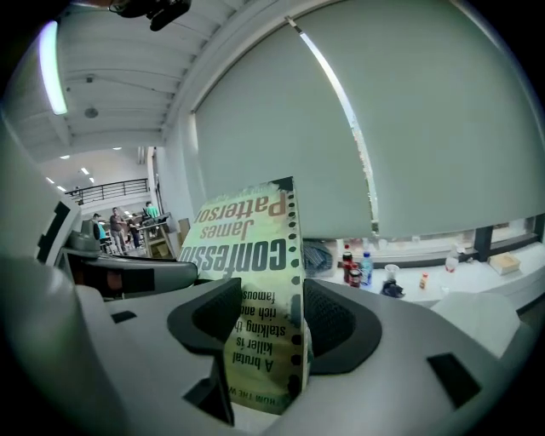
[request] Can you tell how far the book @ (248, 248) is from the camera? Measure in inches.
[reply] 5.2 inches.
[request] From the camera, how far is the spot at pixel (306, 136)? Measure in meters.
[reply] 0.691 meters.
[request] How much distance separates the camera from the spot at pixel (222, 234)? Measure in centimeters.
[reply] 15.1 centimeters.
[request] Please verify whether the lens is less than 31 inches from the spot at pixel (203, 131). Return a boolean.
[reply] False
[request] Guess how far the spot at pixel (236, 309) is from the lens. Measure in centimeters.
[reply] 9.6 centimeters.
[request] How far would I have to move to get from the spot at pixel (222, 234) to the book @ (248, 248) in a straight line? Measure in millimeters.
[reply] 41 millimeters.
